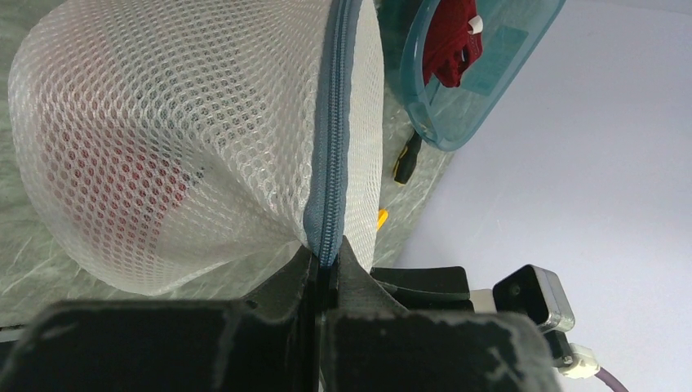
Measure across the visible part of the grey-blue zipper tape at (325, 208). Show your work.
Real size ≈ 1.0 cm
Edges: (315, 131), (349, 134)
Apparent size = √((349 - 315)² + (134 - 131)²) = 34 px
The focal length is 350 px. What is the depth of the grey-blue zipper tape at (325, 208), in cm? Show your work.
Depth = focal length × real size / apparent size = 350 × 1.0 / 34 = 10.3 cm
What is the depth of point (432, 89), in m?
0.529
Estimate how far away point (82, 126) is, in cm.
11.4
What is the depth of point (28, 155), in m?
0.119
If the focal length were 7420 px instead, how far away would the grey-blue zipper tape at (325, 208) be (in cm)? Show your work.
Depth = focal length × real size / apparent size = 7420 × 1.0 / 34 = 218.2 cm
